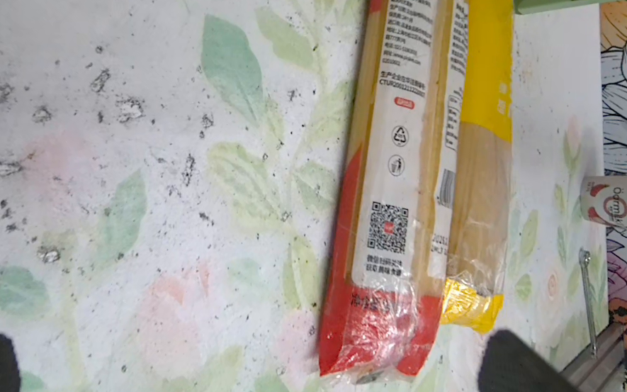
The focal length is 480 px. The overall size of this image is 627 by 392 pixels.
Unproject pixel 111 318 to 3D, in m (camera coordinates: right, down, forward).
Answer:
(-0.078, 0.043, 0.187)

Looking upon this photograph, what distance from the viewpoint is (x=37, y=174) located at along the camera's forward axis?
158 millimetres

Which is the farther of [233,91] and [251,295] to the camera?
[251,295]

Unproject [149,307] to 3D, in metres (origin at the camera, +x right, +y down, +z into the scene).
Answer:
(-0.068, 0.041, 0.198)

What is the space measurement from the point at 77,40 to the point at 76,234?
66mm

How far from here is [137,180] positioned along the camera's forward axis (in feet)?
0.612

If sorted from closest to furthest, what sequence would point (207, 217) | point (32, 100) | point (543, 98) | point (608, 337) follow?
point (32, 100) → point (207, 217) → point (543, 98) → point (608, 337)

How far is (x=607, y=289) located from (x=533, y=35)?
363mm

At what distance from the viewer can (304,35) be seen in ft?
0.814

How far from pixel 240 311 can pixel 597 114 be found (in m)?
0.592

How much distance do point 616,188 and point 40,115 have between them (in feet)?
1.975

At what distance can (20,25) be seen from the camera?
14.6 cm

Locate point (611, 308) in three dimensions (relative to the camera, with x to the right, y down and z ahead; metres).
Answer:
(0.404, 0.132, 0.763)

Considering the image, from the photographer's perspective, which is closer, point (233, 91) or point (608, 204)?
point (233, 91)

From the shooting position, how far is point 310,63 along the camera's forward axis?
9.99 inches

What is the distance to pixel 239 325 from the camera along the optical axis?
236 mm

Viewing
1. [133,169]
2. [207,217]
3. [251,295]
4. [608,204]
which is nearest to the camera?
[133,169]

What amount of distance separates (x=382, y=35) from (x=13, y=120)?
0.647 feet

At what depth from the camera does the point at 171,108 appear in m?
0.193

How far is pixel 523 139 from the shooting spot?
0.479 meters

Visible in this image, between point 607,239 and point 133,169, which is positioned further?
point 607,239

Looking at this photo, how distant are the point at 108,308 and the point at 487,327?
266mm

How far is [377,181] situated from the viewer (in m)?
0.267
